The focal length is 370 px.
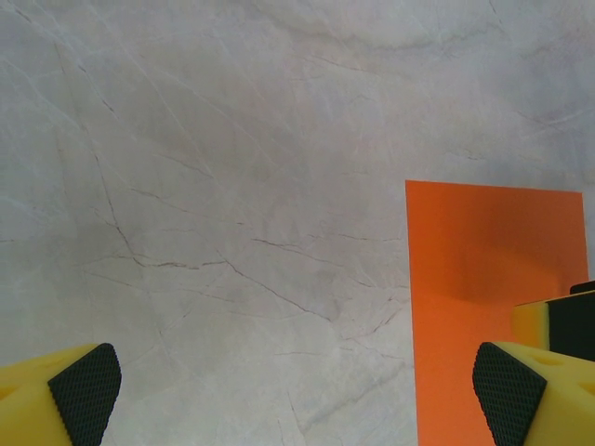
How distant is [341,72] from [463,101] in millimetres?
94

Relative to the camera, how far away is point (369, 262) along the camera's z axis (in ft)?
0.622

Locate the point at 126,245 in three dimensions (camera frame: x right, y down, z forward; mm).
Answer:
(-63, 8, 138)

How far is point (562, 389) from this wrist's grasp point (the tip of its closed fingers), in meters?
0.056

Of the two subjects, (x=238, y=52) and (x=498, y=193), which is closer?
(x=238, y=52)

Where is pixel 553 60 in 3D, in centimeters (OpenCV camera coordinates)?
(20.7, -12.9, 28.6)

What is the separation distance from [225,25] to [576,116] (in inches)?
11.62

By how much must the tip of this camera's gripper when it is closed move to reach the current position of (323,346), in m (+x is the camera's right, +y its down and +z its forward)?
(0.014, 0.023, 0.081)

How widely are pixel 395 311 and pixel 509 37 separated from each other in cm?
21.9

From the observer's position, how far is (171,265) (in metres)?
0.145

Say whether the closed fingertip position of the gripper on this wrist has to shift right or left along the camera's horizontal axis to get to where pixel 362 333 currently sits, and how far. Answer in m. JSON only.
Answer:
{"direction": "right", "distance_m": 0.035}

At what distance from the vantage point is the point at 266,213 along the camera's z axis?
0.543 feet

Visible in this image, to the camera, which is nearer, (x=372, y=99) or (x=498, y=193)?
(x=372, y=99)

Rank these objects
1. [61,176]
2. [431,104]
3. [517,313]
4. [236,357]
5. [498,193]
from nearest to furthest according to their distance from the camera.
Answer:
[61,176] → [236,357] → [517,313] → [431,104] → [498,193]

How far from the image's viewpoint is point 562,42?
0.294 meters

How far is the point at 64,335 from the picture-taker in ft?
0.417

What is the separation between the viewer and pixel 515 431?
0.254 ft

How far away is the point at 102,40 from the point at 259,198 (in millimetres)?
87

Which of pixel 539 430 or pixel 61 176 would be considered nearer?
pixel 539 430

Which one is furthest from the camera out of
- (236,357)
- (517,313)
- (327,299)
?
(517,313)

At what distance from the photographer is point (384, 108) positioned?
0.662ft

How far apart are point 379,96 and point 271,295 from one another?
12.4 centimetres

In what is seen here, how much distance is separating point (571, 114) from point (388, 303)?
9.45 inches

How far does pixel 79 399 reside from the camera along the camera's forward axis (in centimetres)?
7.8

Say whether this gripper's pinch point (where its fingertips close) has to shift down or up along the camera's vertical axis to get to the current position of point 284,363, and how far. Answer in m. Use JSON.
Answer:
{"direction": "down", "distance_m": 0.028}

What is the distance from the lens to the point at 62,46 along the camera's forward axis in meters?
0.133

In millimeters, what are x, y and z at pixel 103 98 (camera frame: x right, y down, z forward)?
(-72, -48, 138)
